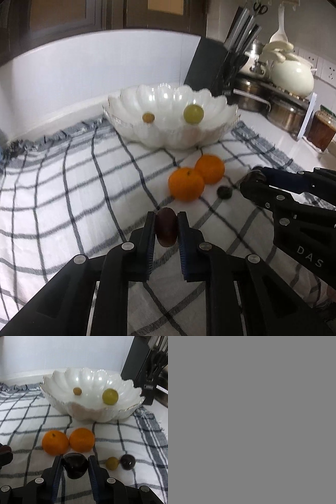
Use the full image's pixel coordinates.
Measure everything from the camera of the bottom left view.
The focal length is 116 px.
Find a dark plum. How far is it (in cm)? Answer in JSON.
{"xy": [75, 465], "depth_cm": 11.3}
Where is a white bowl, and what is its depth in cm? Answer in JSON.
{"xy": [129, 411], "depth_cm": 21.9}
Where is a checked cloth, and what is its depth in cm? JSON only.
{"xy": [13, 418], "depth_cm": 28.0}
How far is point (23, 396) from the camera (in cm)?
37.6
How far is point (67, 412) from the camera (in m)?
0.253
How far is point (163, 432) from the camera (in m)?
0.249
